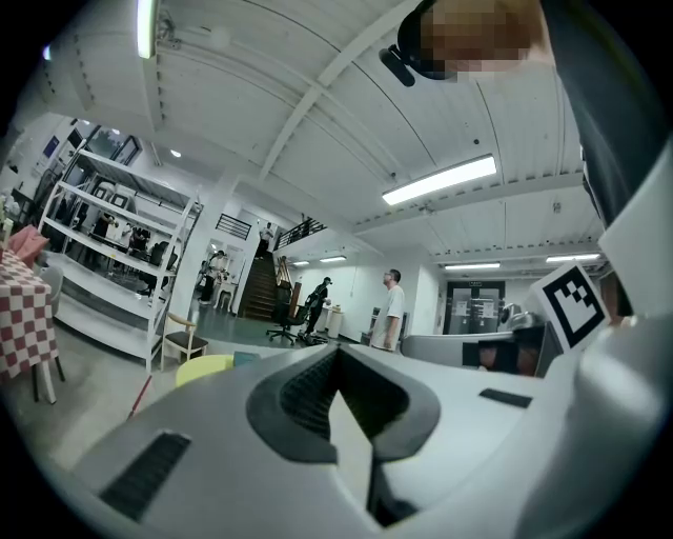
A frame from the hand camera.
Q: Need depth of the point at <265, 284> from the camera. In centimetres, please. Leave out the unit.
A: 413.0
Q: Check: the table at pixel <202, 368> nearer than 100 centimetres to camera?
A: Yep.
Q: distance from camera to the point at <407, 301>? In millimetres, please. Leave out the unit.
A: 3003
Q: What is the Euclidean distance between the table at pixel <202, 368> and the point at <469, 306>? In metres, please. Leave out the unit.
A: 5.769
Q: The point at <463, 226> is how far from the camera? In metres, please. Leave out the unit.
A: 2.221
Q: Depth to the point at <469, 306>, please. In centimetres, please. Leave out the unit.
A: 389.5
